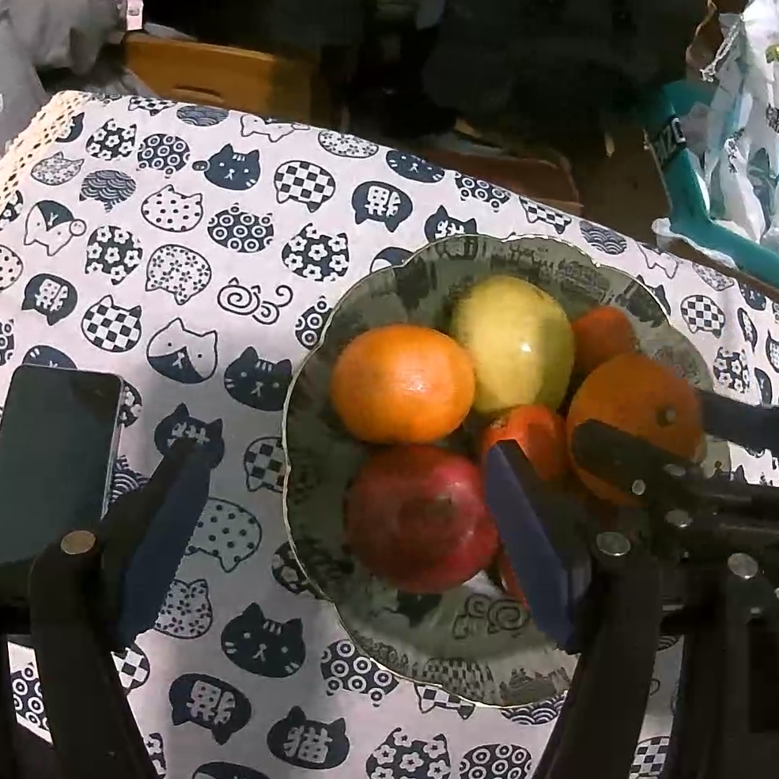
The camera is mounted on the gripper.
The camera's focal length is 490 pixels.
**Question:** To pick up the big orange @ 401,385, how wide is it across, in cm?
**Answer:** 6.4 cm

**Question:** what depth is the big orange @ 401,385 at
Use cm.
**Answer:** 19.9 cm

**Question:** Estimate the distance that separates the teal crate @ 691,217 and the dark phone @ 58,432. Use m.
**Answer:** 0.569 m

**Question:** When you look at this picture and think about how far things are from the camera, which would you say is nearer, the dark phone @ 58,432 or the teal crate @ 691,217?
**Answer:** The dark phone

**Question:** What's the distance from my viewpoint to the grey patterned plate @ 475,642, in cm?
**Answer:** 20.6 cm

